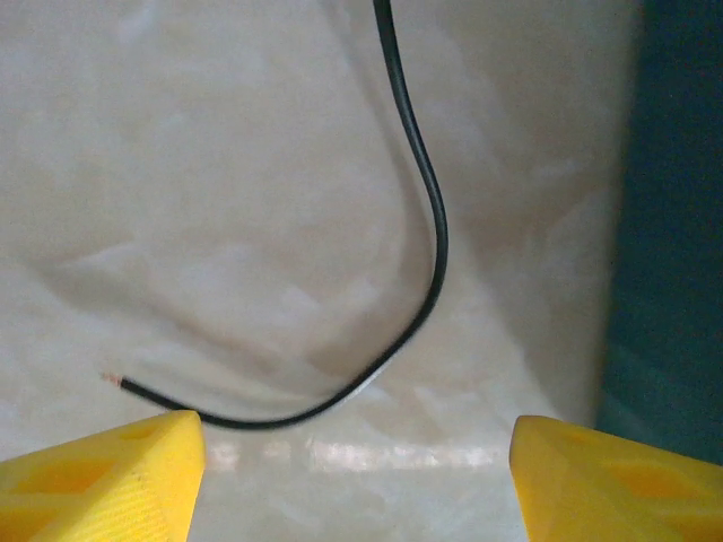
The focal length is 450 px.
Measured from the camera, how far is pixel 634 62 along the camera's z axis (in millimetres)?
124

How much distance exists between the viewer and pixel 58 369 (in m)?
0.12

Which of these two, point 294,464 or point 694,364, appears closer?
point 694,364

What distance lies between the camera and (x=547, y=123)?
126 mm

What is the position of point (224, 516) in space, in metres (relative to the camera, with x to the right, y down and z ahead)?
(-0.040, 0.075, 0.136)

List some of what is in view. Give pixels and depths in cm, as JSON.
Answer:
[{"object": "teal bin", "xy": [667, 226], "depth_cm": 10.8}, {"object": "table", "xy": [203, 169], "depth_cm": 11.8}]

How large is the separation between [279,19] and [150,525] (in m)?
0.12

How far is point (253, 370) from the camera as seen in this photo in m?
0.13

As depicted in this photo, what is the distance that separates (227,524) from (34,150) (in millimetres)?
120

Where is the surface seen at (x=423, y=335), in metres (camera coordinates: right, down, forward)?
(0.021, 0.018, 0.133)

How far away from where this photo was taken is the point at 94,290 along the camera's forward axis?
120mm

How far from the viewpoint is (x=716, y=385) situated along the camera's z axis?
0.306ft

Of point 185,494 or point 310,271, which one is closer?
point 185,494

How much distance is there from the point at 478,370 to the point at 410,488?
0.04 meters

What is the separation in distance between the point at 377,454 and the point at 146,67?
127 millimetres

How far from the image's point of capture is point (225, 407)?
0.13m

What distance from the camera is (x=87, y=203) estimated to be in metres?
0.12

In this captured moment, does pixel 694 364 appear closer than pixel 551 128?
Yes
